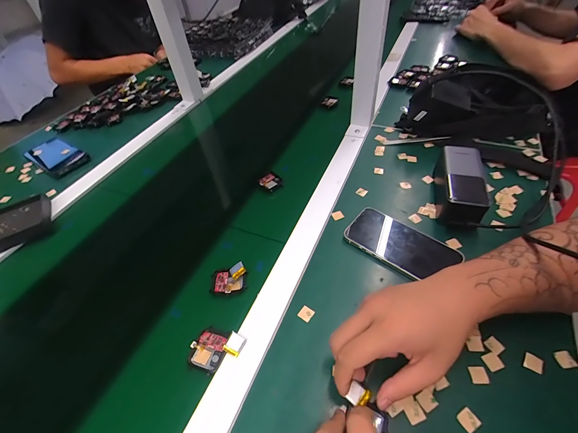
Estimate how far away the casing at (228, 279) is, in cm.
37.9
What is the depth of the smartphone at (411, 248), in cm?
39.5
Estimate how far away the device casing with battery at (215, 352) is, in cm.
32.1
